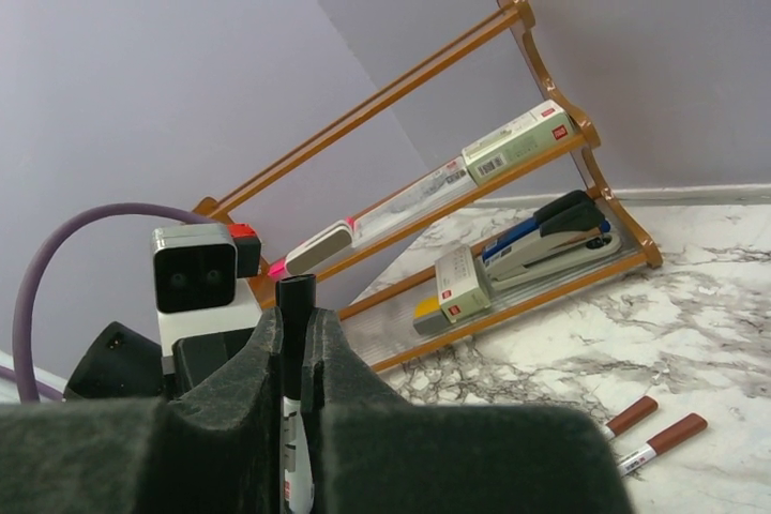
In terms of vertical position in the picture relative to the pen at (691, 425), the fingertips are further up.
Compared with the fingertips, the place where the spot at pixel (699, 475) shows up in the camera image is lower.
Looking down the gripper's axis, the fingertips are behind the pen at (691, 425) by 4 centimetres.
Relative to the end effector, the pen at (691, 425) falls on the right.
